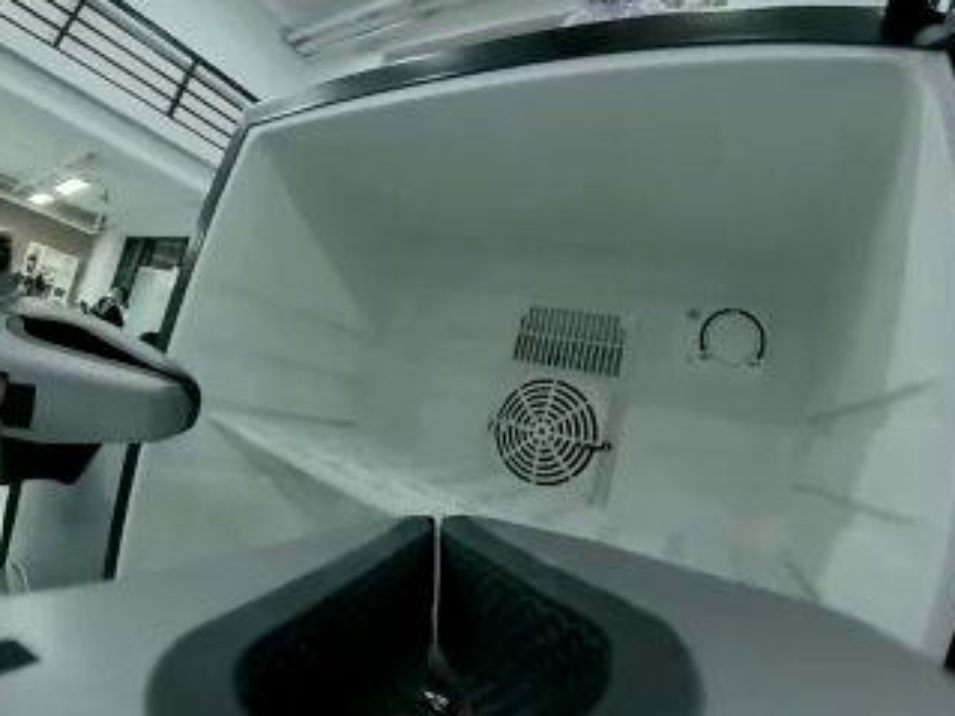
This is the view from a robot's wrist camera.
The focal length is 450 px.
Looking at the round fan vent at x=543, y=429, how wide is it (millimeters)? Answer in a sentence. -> The width of the round fan vent at x=543, y=429 is 80 millimeters.
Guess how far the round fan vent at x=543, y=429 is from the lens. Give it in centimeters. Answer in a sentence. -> The range from the camera to the round fan vent at x=543, y=429 is 33.2 centimeters.
